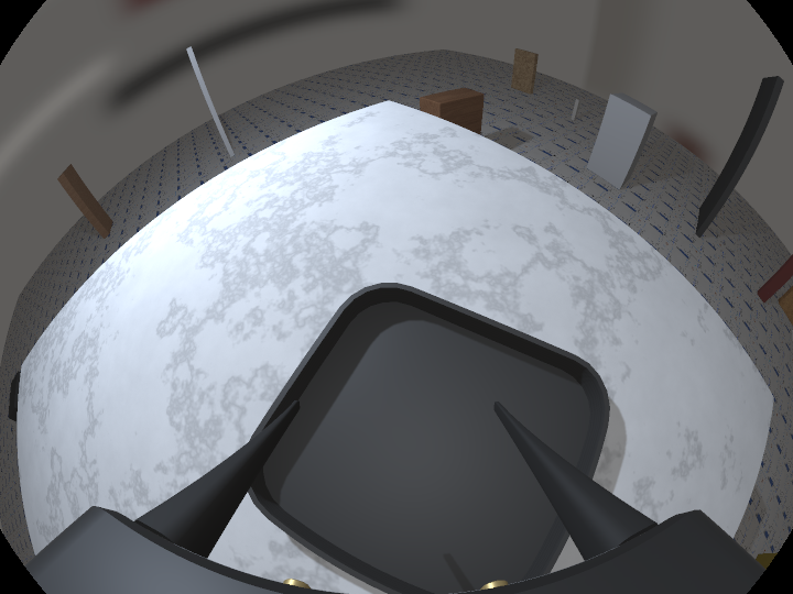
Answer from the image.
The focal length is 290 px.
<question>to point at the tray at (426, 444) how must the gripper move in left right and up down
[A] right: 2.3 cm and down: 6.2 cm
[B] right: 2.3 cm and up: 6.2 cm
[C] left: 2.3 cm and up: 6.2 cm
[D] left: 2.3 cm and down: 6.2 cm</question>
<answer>[A]</answer>
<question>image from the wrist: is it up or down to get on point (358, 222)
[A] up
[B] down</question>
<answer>[A]</answer>
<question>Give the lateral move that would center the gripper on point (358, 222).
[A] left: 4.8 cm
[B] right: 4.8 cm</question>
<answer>[A]</answer>
